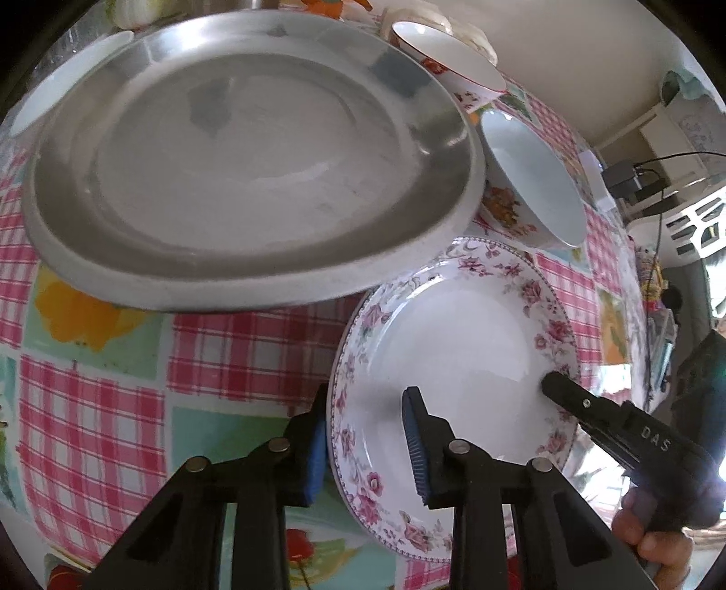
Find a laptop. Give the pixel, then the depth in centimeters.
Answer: Not visible
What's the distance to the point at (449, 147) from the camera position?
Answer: 12.6 cm
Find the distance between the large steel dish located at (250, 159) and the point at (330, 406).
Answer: 11.3 cm
